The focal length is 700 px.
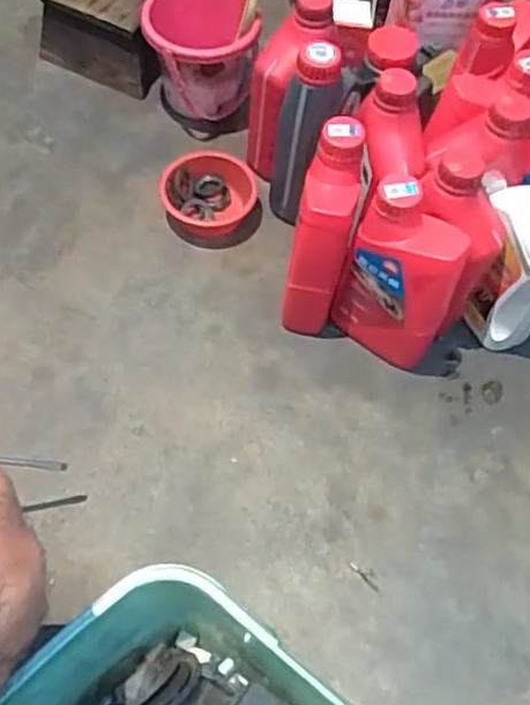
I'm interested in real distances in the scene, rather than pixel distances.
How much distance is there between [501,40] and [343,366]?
1.323 ft

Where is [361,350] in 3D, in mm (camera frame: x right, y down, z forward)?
(111, -4, 826)

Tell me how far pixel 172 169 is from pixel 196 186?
0.133 ft

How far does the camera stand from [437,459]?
77.0 cm

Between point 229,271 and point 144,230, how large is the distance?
127 mm

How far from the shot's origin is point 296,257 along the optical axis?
727mm

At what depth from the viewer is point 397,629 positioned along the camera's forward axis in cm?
68.0

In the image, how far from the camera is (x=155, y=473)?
738mm

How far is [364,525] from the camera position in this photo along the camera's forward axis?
72.3cm

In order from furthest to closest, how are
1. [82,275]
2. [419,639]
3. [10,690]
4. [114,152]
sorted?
[114,152], [82,275], [419,639], [10,690]

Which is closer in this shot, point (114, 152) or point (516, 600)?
point (516, 600)

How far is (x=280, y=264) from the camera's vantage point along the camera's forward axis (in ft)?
2.86

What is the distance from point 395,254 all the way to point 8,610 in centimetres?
47.1

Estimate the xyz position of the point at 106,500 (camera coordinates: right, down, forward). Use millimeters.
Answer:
(-163, 151, 717)

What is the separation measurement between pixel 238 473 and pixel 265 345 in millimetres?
159

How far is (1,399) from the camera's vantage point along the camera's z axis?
2.507ft

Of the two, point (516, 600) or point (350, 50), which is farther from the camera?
point (350, 50)

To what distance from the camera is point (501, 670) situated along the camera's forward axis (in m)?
0.67

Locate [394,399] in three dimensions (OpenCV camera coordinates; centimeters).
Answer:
(14.3, 5.2, 79.8)

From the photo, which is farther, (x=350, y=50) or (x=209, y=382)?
(x=350, y=50)

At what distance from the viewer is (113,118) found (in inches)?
38.84

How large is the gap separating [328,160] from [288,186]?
246 mm

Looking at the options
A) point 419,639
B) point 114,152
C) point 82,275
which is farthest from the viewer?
point 114,152
